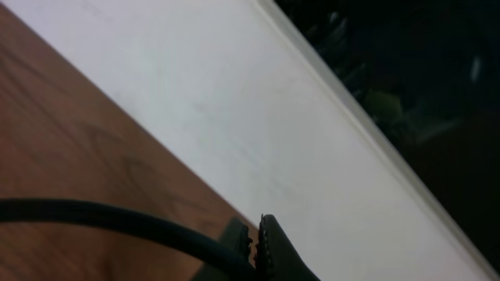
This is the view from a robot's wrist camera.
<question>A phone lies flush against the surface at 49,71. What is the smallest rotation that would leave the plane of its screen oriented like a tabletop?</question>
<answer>0°</answer>
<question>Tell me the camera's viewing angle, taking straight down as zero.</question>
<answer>61°</answer>
